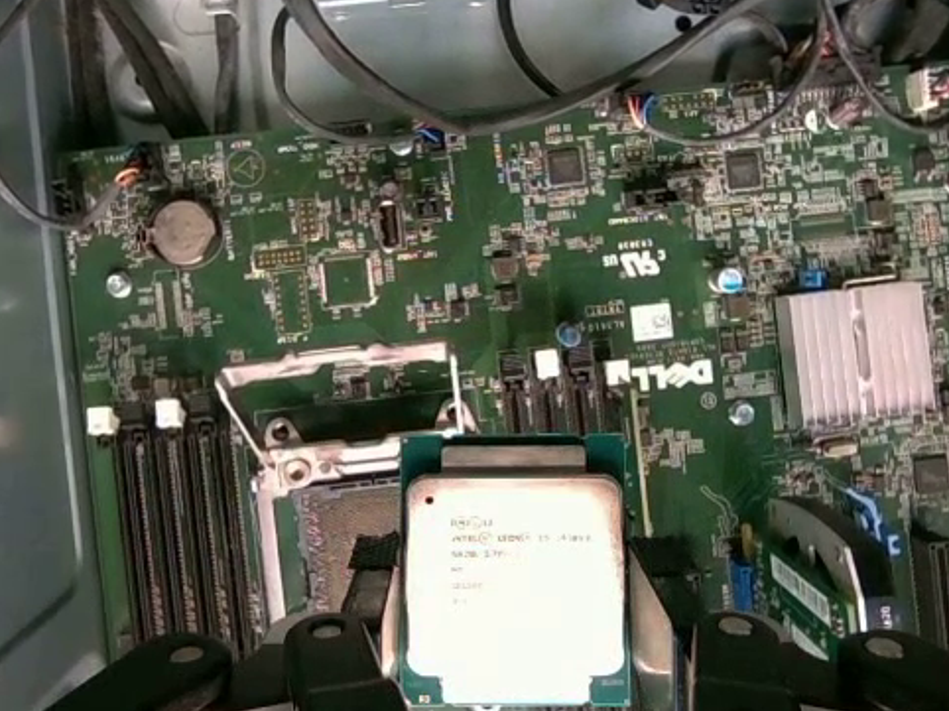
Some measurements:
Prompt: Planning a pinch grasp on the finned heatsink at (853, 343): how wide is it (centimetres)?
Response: 4.7

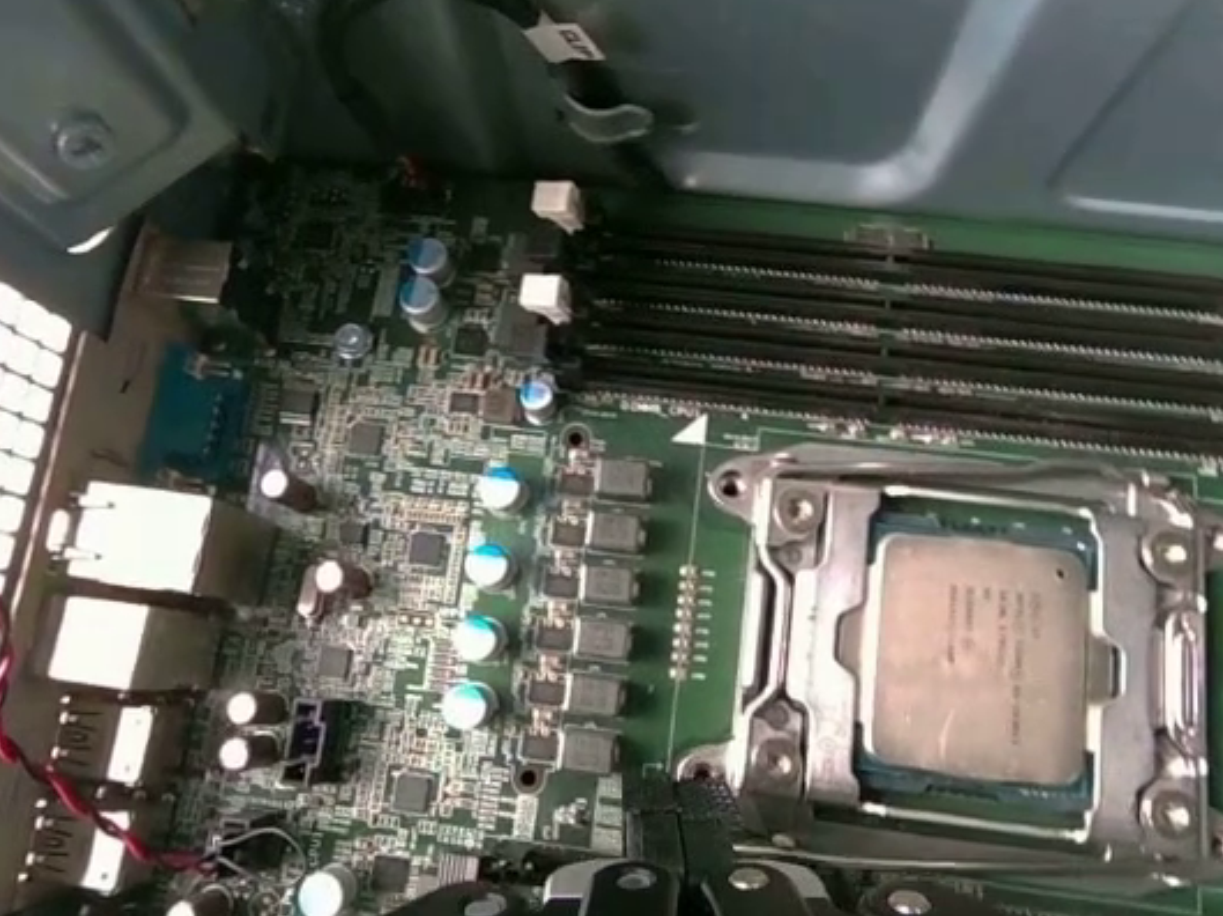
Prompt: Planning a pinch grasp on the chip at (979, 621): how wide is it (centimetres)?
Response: 4.0

